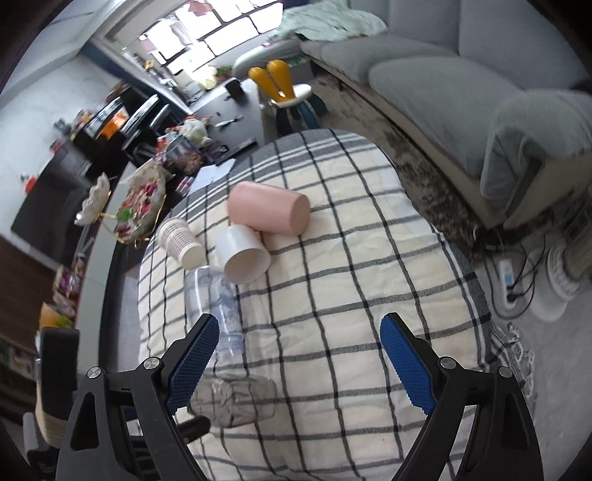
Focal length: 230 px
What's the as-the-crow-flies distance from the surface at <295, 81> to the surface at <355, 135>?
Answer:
192.9cm
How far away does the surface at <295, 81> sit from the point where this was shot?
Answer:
169.8cm
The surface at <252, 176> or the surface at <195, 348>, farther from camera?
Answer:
The surface at <252, 176>
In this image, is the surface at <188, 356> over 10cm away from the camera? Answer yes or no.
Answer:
No
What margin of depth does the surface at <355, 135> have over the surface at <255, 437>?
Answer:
16.0cm
